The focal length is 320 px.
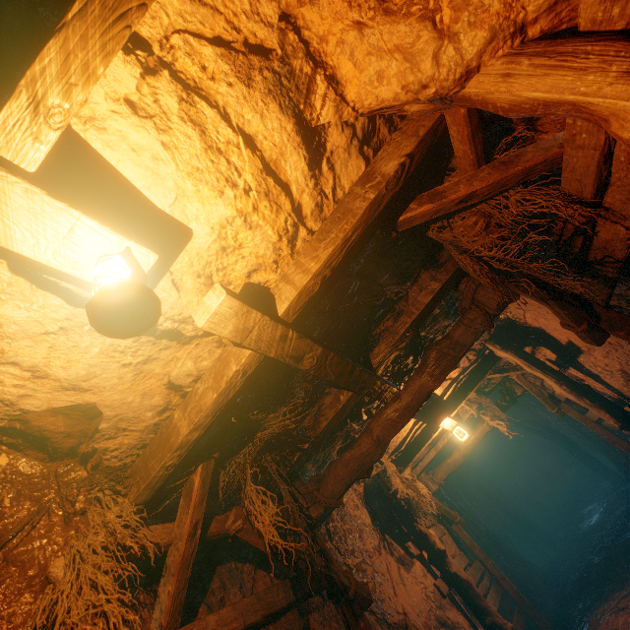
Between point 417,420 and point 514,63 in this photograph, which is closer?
point 514,63

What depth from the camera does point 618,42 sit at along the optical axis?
1.32 m

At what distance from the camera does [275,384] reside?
3311mm

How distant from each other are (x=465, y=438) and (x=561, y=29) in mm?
7153

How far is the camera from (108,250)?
4.77 ft

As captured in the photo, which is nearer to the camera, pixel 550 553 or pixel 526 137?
pixel 526 137

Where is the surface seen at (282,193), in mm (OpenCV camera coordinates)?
(-232, -857, 2221)

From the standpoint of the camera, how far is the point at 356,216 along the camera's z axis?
2342 millimetres

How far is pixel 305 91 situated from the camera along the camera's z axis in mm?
2021

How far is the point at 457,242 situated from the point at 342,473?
3199 mm

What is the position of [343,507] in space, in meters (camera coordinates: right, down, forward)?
(0.55, 3.76, 6.15)

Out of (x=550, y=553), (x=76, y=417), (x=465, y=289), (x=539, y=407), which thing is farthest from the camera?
(x=550, y=553)

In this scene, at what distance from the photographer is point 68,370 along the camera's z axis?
2068 mm

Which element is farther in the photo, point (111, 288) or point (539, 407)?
point (539, 407)

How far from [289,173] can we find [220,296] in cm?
100

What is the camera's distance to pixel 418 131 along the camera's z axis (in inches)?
91.3

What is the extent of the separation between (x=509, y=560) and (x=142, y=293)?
45.2 feet

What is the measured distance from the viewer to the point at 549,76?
1495mm

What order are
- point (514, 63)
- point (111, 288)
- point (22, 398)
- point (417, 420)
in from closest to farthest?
1. point (111, 288)
2. point (514, 63)
3. point (22, 398)
4. point (417, 420)

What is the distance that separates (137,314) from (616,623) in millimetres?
9523

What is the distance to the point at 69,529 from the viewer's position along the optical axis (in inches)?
87.8

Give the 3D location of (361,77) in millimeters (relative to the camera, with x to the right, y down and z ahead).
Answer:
(297, -1509, 2000)

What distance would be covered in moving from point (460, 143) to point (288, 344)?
1.99 metres
